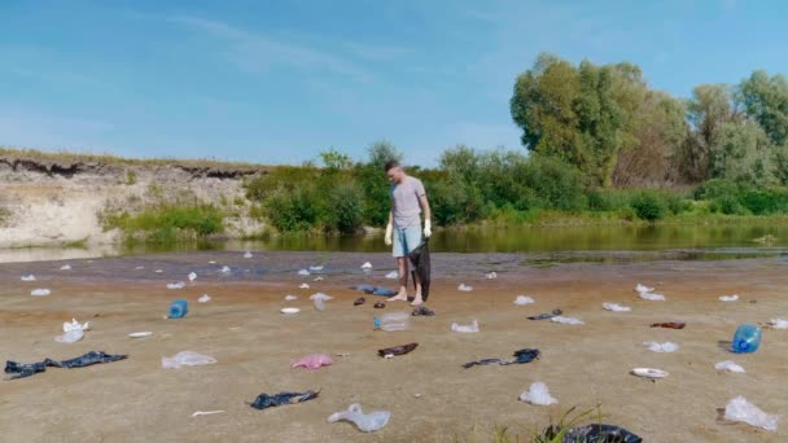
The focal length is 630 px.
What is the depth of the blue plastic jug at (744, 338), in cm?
595.3
